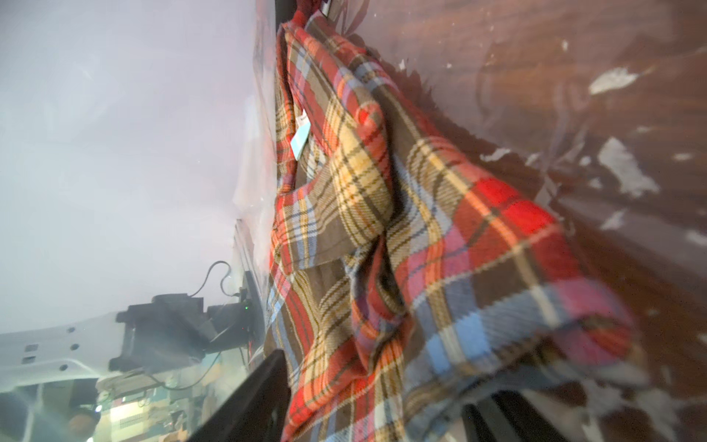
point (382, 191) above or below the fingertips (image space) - above
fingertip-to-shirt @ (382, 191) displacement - 1.1 cm to the right, then 5.0 cm up, then 3.8 cm forward
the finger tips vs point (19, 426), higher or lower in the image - higher
